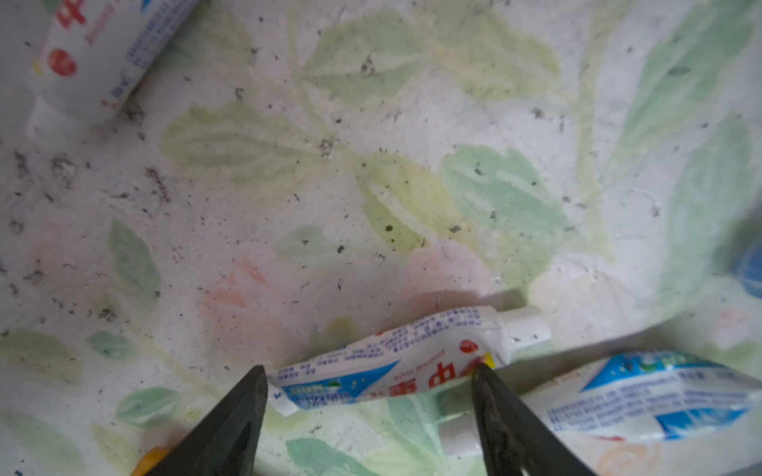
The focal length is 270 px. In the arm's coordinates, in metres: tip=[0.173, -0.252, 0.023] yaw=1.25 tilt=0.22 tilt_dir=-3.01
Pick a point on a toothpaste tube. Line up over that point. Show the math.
Toothpaste tube: at (391, 361)
Spot straight below the gripper: (373, 381)
Error right in the image ≈ 0.007 m
Error up in the image ≈ 0.009 m
Image right, in the arm's axes = (cos(yaw), sin(yaw)) = (cos(1.25), sin(1.25)) = (0.315, 0.949)
Image up, in the arm's axes = (-sin(yaw), cos(yaw)) = (-0.949, 0.315)
Move = error right * image right + error up * image up = 0.007 * (0.315, 0.949) + 0.009 * (-0.949, 0.315) = (-0.006, 0.009) m
Target = tip + move = (0.173, -0.252) + (-0.006, 0.009) = (0.167, -0.243) m
Length of the move = sqrt((-0.006)^2 + 0.009^2) = 0.011 m
Already lined up (within 0.02 m)? 0.011 < 0.02, so yes
